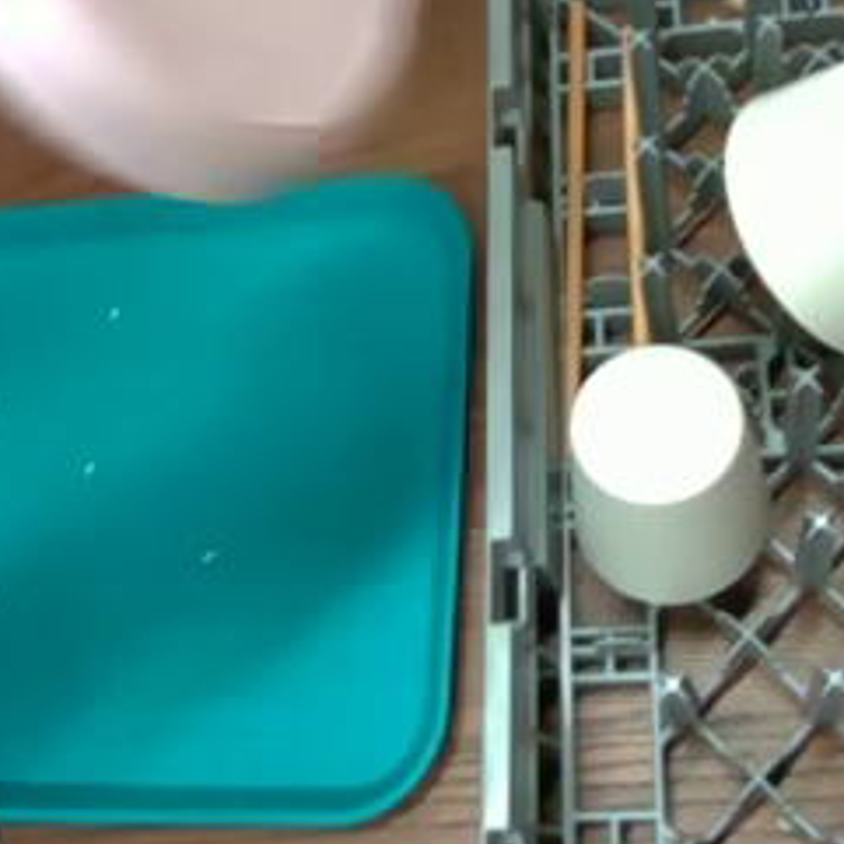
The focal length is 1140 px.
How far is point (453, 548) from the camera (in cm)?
49.2
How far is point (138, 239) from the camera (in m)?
0.590
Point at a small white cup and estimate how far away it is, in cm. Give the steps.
Pixel: (670, 485)
Endpoints: (572, 476), (761, 476)
Apparent span = 761 - 572 = 189 px
Real span ~ 6.4 cm
Depth = focal length * real span / apparent span = 1140 * 6.4 / 189 = 38.6 cm
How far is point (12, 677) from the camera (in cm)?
51.4
